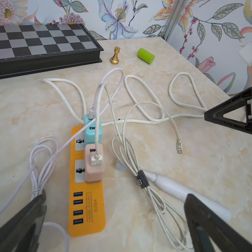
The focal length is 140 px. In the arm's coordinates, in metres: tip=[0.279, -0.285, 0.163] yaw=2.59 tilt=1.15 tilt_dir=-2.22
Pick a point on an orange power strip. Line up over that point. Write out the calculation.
Orange power strip: at (86, 209)
Going straight down, the gripper lands at: (96, 222)
Offset right in the image ≈ -0.014 m
Offset up in the image ≈ 0.014 m
Image right, in the arm's axes = (cos(yaw), sin(yaw)) = (cos(2.59), sin(2.59)) = (-0.852, 0.524)
Image up, in the arm's axes = (-sin(yaw), cos(yaw)) = (-0.524, -0.852)
Move = offset right × image right + offset up × image up = -0.014 × (-0.852, 0.524) + 0.014 × (-0.524, -0.852) = (0.005, -0.019) m
Target = tip + move = (0.279, -0.285) + (0.005, -0.019) = (0.284, -0.304) m
Distance to move = √(0.005² + (-0.019)²) = 0.01965 m
Lined up already (within 0.02 m)? 0.01965 < 0.02, so yes
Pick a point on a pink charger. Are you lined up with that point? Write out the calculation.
Pink charger: at (94, 168)
Going straight down, the gripper lands at: (96, 222)
Offset right in the image ≈ -0.012 m
Offset up in the image ≈ 0.052 m
Image right, in the arm's axes = (cos(yaw), sin(yaw)) = (cos(2.59), sin(2.59)) = (-0.852, 0.524)
Image up, in the arm's axes = (-sin(yaw), cos(yaw)) = (-0.524, -0.852)
Move = offset right × image right + offset up × image up = -0.012 × (-0.852, 0.524) + 0.052 × (-0.524, -0.852) = (-0.017, -0.051) m
Target = tip + move = (0.279, -0.285) + (-0.017, -0.051) = (0.262, -0.336) m
Distance to move = √((-0.017)² + (-0.051)²) = 0.054 m
Lined up (within 0.02 m)? 0.054 ≥ 0.02, so no
